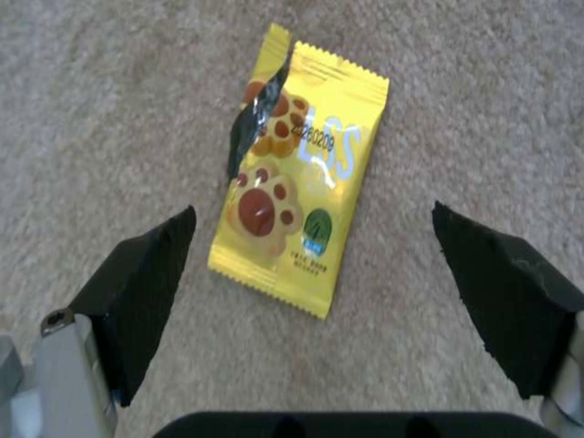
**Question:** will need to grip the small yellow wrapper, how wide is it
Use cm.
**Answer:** Approx. 5.7 centimetres.

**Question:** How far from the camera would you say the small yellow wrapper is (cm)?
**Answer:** Approx. 12.4 centimetres.

